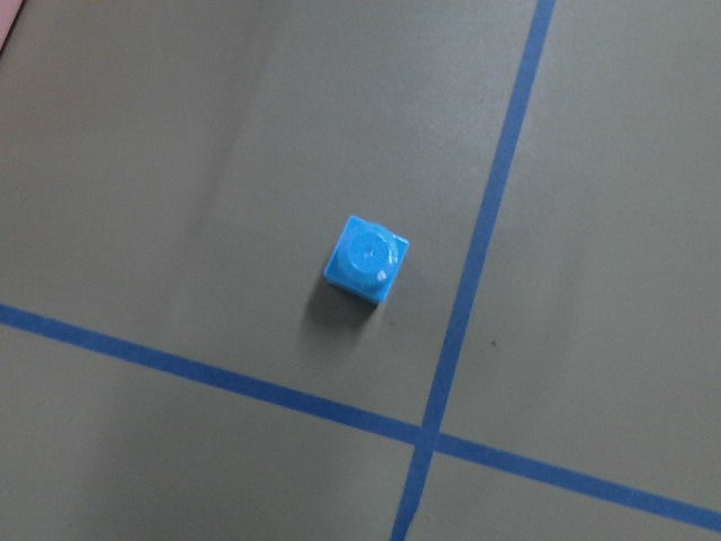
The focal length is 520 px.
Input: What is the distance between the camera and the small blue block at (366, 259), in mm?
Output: 224 mm.
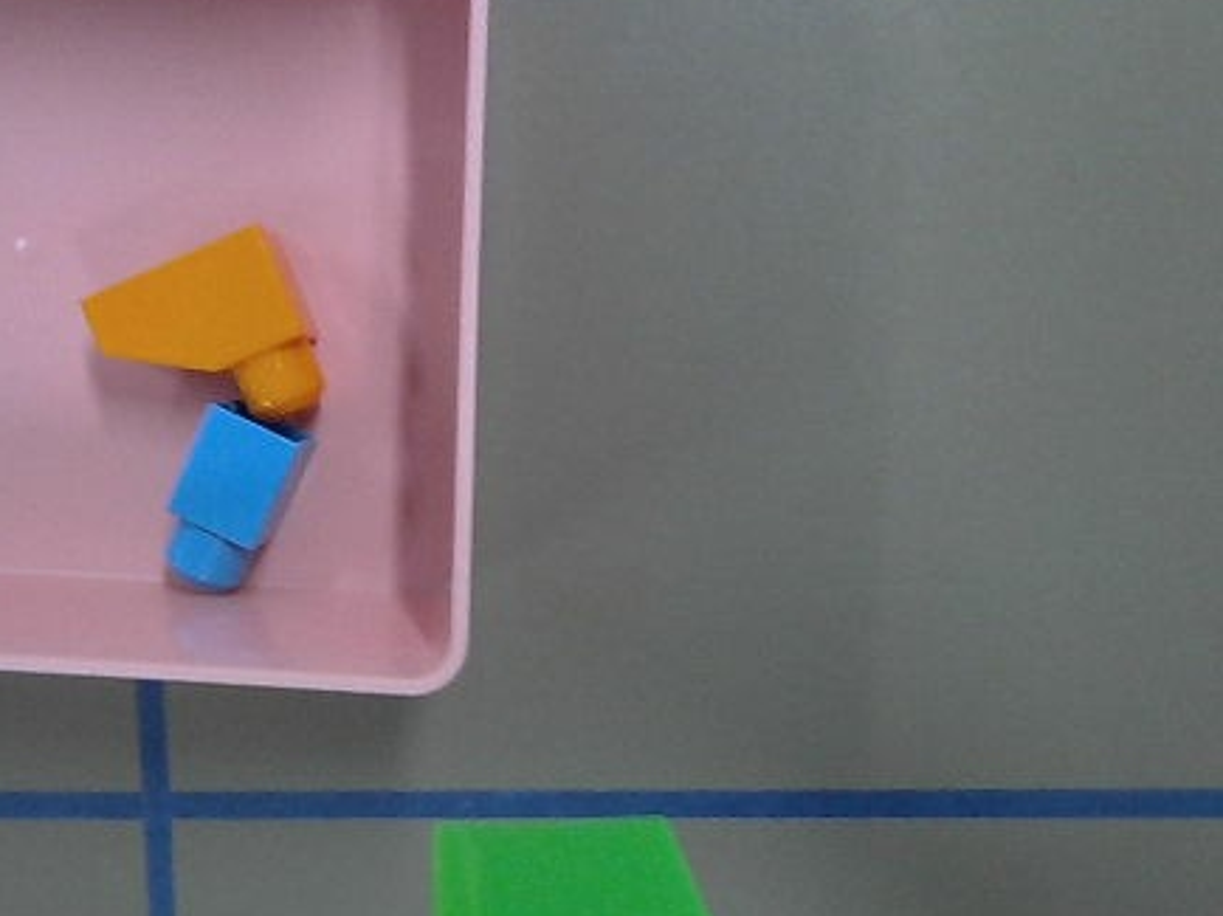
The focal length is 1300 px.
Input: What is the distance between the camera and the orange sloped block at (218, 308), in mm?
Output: 413 mm.
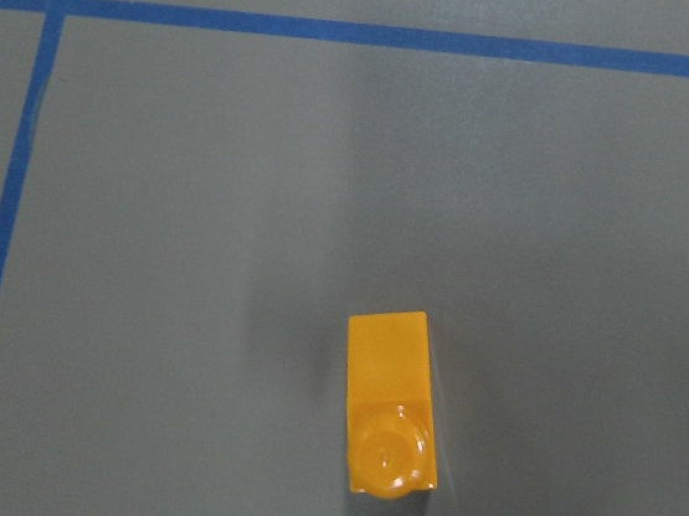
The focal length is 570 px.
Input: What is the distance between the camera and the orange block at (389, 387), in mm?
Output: 210 mm.
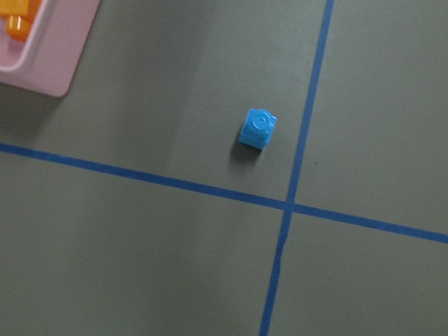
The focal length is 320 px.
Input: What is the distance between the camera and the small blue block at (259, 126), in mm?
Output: 327 mm.
